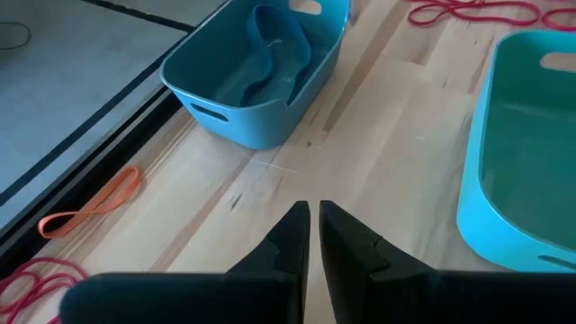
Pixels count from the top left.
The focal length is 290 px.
The point at 441,138 sits 0.225 m from the camera.
The distance from the camera to the point at 129,46 is 1.895 m.
Measured from the camera, the farther of the point at 535,26 and the point at 523,127 is the point at 535,26.
Along the camera's viewing axis, the point at 526,64 is 0.197 m out.
In camera coordinates, the point at 443,253 has a depth of 0.178 m.
The estimated depth of the point at 206,63 from the camera is 0.251 m.
